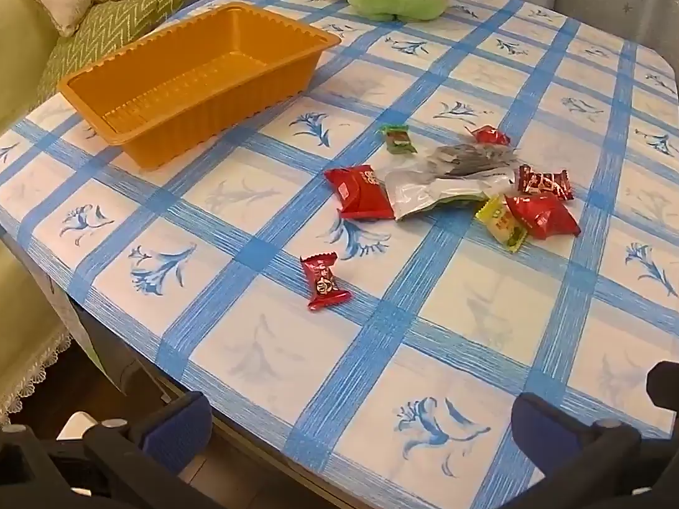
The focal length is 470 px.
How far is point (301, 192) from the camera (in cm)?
40.4
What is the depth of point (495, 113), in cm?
49.3
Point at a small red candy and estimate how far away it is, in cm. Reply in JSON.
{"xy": [545, 216], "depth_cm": 35.2}
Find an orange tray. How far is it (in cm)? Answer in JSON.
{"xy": [216, 68], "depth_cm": 54.3}
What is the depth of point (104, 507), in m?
0.06
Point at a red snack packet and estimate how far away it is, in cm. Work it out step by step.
Position in the image: (361, 194)
Edge pixels: (342, 202), (380, 186)
Size in the image = √((380 − 342)² + (202 − 186)²) = 41 px
Physical size ≈ 3.5 cm
Depth = focal length × physical size ÷ size in the image = 470 × 3.5 ÷ 41 = 40.1 cm
